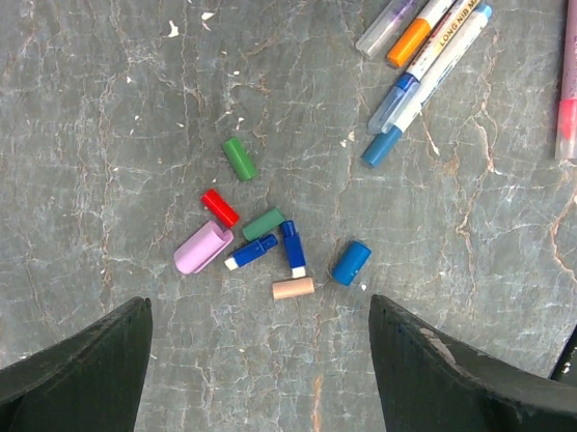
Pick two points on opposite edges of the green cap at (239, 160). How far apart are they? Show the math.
Physical size ≈ 3.1 cm
Edges: (228, 139), (250, 179)
Size in the image = √((250 − 228)² + (179 − 139)²) = 46 px
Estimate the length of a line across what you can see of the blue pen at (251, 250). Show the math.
Physical size ≈ 4.1 cm
Edges: (226, 265), (275, 238)
Size in the image = √((275 − 226)² + (265 − 238)²) = 56 px
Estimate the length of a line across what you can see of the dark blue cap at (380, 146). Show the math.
Physical size ≈ 3.0 cm
Edges: (368, 163), (396, 127)
Size in the image = √((396 − 368)² + (163 − 127)²) = 46 px
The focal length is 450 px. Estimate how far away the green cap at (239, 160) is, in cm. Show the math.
Distance from the camera = focal length × physical size ÷ size in the image = 450 × 3.1 ÷ 46 = 30.3 cm
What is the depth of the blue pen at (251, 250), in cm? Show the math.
Distance from the camera = focal length × physical size ÷ size in the image = 450 × 4.1 ÷ 56 = 32.9 cm
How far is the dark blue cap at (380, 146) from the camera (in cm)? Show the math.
Distance from the camera = focal length × physical size ÷ size in the image = 450 × 3.0 ÷ 46 = 29.3 cm
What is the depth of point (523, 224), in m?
0.32
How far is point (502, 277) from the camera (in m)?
0.33
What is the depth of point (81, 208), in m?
0.34
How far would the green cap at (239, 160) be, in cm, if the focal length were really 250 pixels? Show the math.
Distance from the camera = focal length × physical size ÷ size in the image = 250 × 3.1 ÷ 46 = 16.8 cm
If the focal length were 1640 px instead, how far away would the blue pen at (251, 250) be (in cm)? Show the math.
Distance from the camera = focal length × physical size ÷ size in the image = 1640 × 4.1 ÷ 56 = 120.1 cm
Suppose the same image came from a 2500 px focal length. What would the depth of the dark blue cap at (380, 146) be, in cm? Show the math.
Distance from the camera = focal length × physical size ÷ size in the image = 2500 × 3.0 ÷ 46 = 163.0 cm
